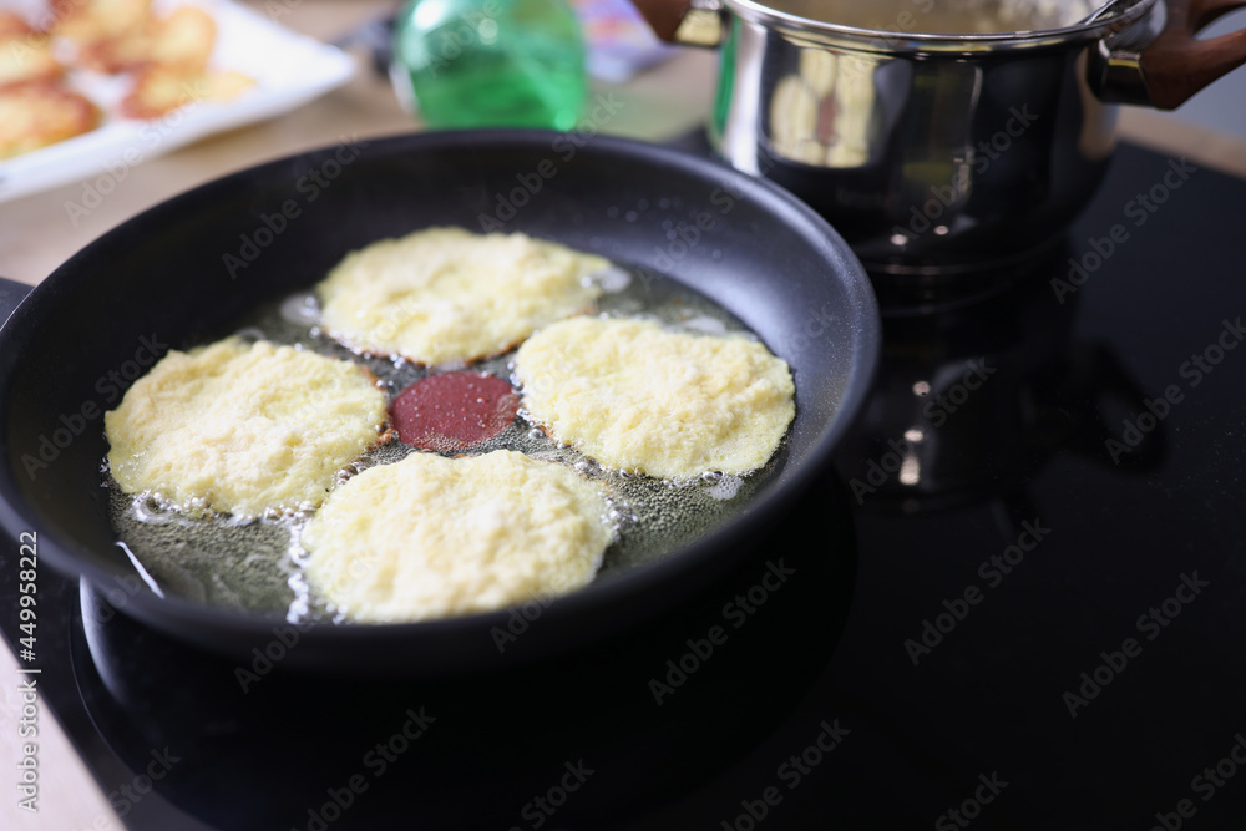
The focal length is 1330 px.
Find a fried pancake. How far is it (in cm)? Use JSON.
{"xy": [454, 537], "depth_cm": 39.9}
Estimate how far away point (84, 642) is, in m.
0.397
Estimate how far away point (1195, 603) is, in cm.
41.0
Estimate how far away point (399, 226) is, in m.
0.552
